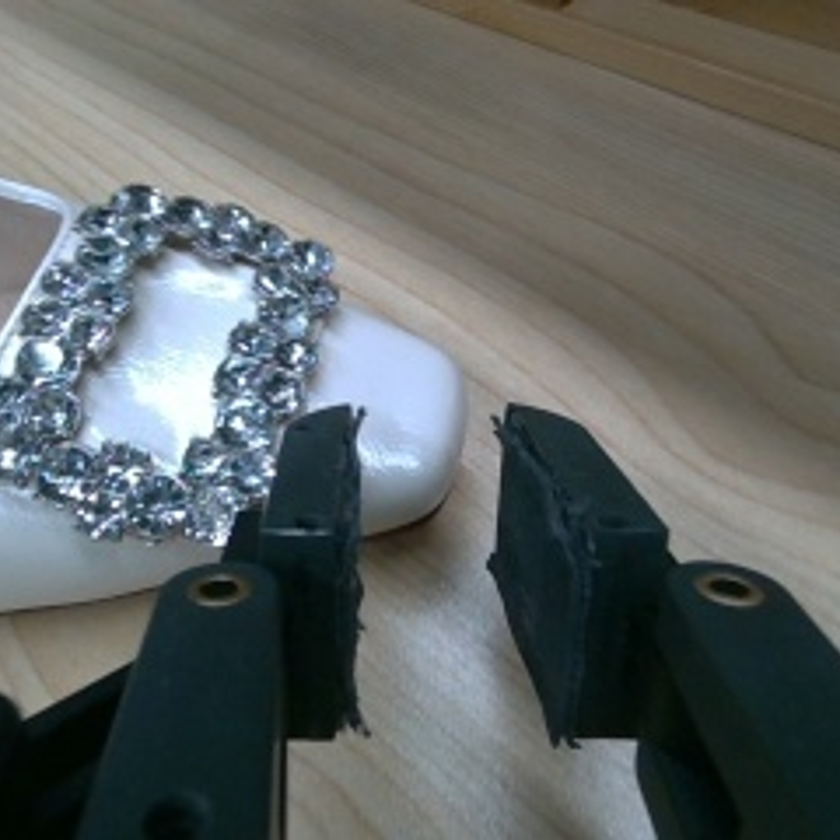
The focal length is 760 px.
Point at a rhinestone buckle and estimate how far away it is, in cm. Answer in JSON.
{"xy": [110, 484], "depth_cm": 11.0}
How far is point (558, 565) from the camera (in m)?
0.078
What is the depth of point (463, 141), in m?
0.191
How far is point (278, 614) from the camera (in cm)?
6.6
